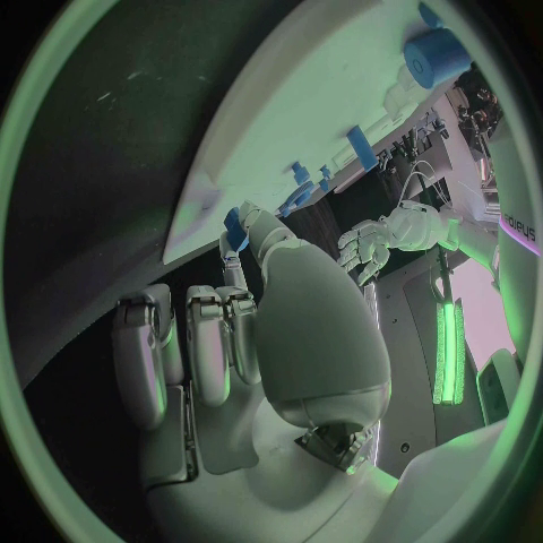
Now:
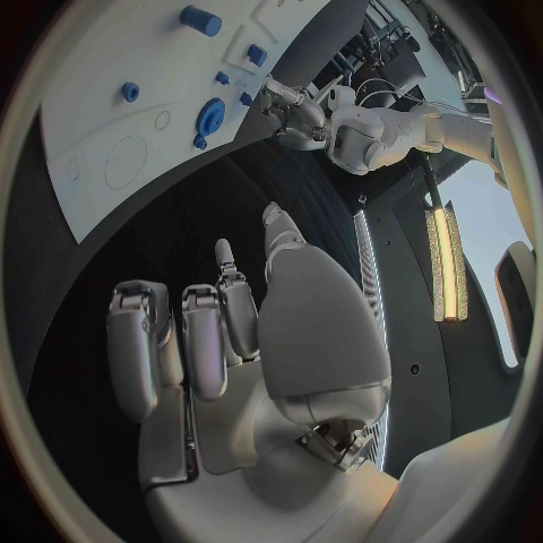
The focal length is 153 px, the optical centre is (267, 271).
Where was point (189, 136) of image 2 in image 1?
[279, 202]
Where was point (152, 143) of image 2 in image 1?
[260, 202]
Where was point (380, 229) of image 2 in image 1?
[389, 305]
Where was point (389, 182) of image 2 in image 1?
[403, 261]
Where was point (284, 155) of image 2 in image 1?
[314, 216]
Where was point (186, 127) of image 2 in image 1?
[283, 196]
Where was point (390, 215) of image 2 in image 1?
[400, 294]
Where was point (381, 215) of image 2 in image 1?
[391, 292]
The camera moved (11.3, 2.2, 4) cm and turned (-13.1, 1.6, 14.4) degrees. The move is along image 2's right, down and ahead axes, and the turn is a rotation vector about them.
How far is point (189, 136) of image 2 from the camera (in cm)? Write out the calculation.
Same point in image 1: (279, 202)
Lens distortion: too large to triangulate
Depth ~ 20.0 cm
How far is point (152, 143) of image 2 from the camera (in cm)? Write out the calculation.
Same point in image 1: (260, 202)
Lens distortion: too large to triangulate
Depth ~ 13.9 cm
